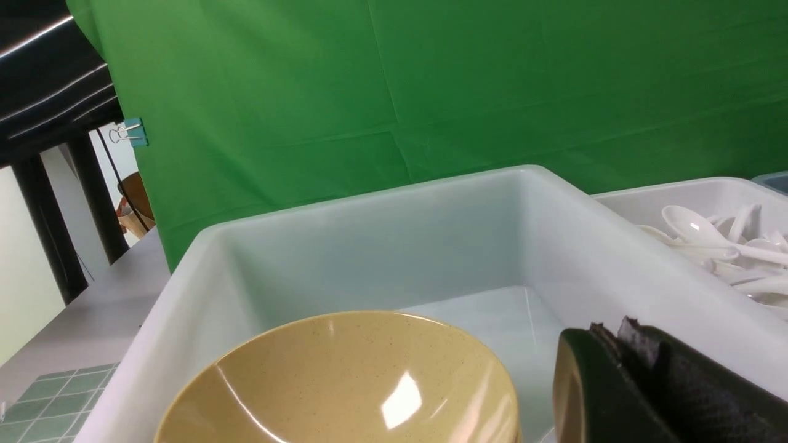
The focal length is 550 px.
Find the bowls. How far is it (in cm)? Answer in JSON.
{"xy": [345, 381], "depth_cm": 43.3}
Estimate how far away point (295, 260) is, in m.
0.680
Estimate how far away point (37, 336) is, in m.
0.785
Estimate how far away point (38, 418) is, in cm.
59.3
